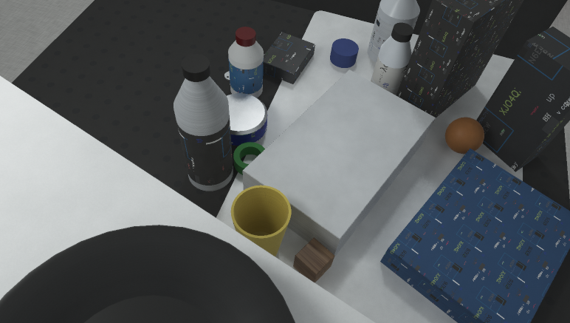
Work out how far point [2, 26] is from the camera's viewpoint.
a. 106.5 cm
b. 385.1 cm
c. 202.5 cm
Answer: c
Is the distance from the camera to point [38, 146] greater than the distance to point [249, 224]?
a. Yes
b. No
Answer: b
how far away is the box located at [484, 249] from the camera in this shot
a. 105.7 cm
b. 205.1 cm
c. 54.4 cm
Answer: c
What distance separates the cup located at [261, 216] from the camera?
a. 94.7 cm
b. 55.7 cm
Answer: b
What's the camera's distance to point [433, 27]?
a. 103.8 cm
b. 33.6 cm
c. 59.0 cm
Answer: c
